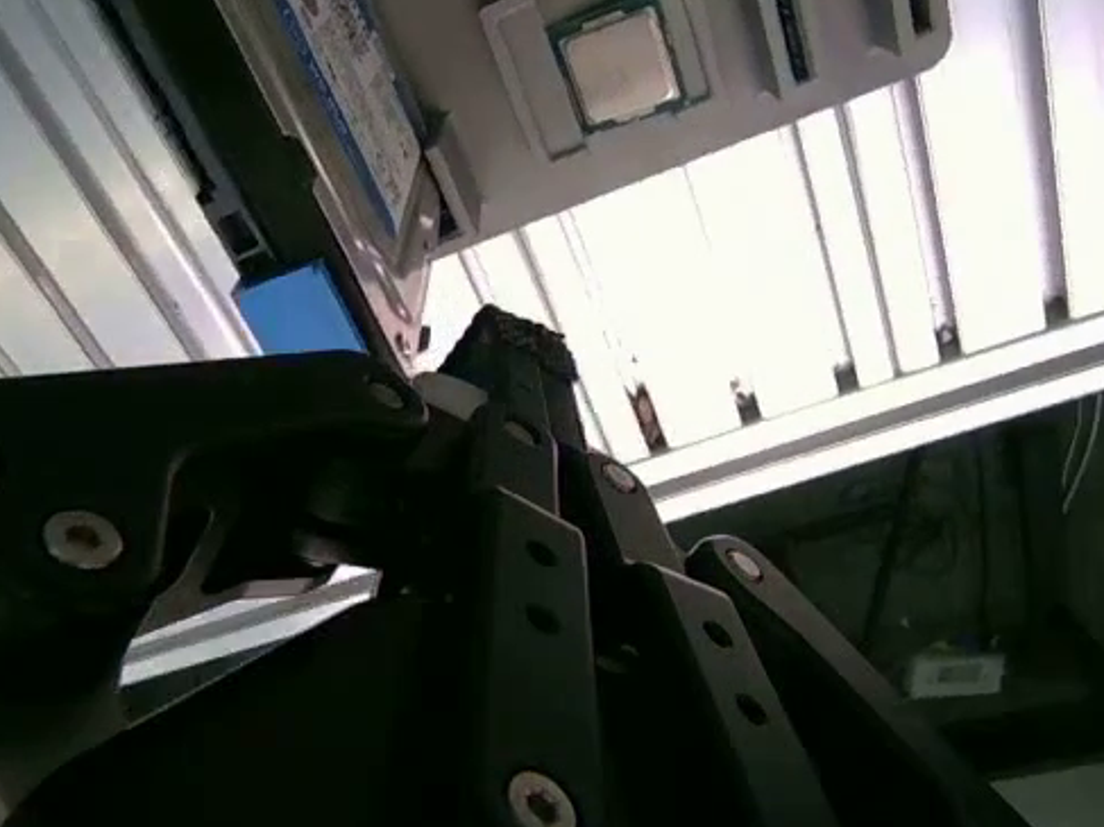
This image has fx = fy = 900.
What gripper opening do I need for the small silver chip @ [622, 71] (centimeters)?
About 3.2 centimetres
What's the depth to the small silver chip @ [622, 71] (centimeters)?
About 28.8 centimetres
